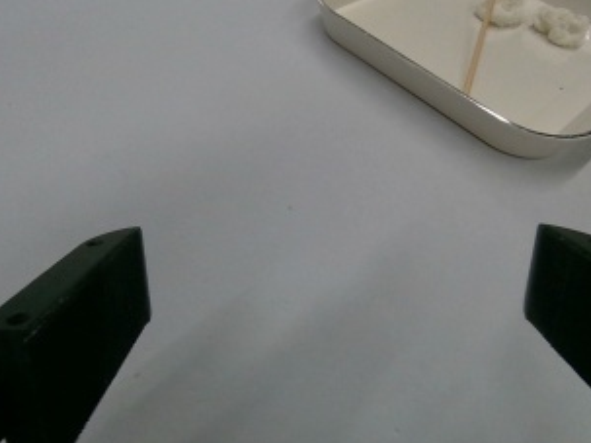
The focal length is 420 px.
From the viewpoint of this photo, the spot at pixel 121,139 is 6.5 in away.
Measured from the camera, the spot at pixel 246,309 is 5.0 in away.
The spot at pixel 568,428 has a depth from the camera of 4.6 in.
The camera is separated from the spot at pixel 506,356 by 5.0 in.
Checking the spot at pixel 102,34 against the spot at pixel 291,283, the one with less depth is the spot at pixel 291,283.
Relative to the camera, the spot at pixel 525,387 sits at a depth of 4.8 in.
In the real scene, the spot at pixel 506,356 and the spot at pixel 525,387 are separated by 0.4 in, point to point.
